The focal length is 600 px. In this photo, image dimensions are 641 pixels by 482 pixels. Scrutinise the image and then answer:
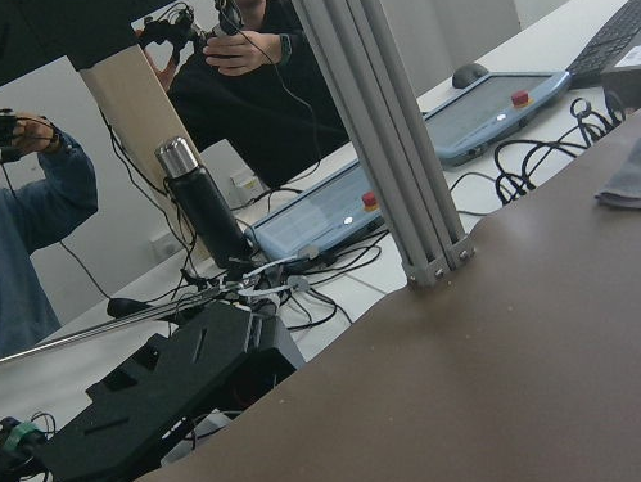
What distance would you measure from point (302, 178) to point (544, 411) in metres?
0.897

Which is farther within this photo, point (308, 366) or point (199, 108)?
point (199, 108)

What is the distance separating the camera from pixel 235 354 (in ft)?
1.902

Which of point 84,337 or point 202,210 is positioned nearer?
point 84,337

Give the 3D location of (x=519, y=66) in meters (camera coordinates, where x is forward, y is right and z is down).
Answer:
(1.313, 0.431, -0.379)

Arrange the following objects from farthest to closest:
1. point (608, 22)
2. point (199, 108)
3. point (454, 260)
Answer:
point (199, 108)
point (608, 22)
point (454, 260)

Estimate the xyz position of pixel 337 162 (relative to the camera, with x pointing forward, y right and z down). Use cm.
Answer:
(125.7, 3.5, -16.5)

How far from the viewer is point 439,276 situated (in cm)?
57.5

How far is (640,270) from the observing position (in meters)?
0.493

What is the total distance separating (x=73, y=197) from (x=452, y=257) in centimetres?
90.3

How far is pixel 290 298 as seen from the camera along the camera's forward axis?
0.867 metres

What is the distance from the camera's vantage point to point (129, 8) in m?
0.982

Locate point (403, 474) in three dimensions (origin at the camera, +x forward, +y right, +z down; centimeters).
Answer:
(41.4, 5.7, 16.0)

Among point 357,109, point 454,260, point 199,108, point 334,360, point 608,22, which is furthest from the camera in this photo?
point 199,108

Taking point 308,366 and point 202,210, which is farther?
point 202,210

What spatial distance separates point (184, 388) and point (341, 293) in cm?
31.6

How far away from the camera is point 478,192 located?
90.2 cm

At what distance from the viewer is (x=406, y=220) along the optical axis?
0.551 meters

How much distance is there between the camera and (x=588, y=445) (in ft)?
1.251

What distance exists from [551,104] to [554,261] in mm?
619

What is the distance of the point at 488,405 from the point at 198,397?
261mm

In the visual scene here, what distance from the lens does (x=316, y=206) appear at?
1.042 metres

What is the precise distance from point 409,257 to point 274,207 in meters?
0.625
